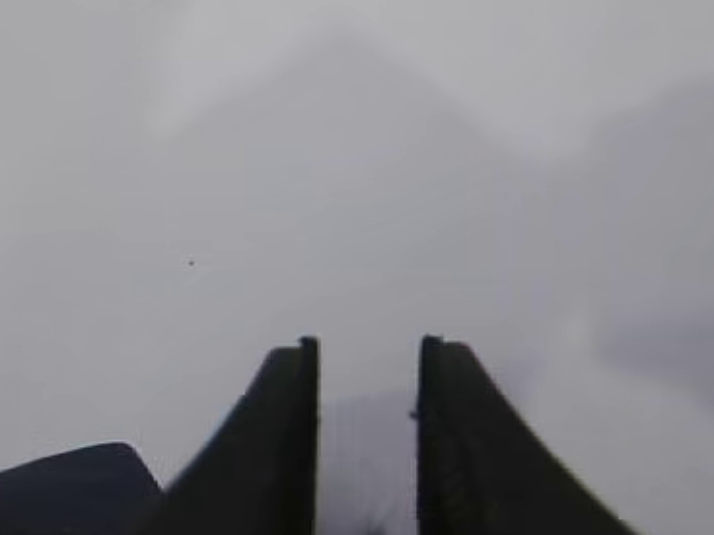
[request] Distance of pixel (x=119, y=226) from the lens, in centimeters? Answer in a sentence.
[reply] Pixel (x=119, y=226) has a depth from the camera of 30.3 centimeters.
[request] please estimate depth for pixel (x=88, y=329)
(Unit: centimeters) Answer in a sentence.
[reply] Pixel (x=88, y=329) sits 29.0 centimeters from the camera.
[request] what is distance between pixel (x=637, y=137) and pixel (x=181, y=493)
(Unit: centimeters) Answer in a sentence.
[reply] Measured point to point, pixel (x=637, y=137) and pixel (x=181, y=493) are 18.8 centimeters apart.
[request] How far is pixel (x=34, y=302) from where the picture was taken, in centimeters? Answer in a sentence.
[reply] Along the camera's viewing axis, pixel (x=34, y=302) is 30.4 centimeters out.
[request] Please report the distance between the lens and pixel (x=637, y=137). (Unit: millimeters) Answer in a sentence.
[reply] Along the camera's viewing axis, pixel (x=637, y=137) is 243 millimeters out.
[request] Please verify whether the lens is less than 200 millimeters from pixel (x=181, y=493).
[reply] Yes
